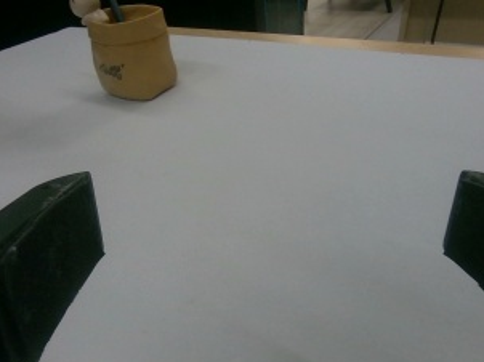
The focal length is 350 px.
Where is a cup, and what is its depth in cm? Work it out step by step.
Location: (130, 52)
Edges: (94, 58), (169, 43)
Apparent size = sqrt((169 - 94)**2 + (58 - 43)**2) = 76 px
Physical size ~ 7.7 cm
Depth = focal length * physical size / apparent size = 350 * 7.7 / 76 = 35.5 cm
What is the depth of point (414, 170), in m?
0.23
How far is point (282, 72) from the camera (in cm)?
38.3
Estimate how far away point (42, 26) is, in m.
1.22
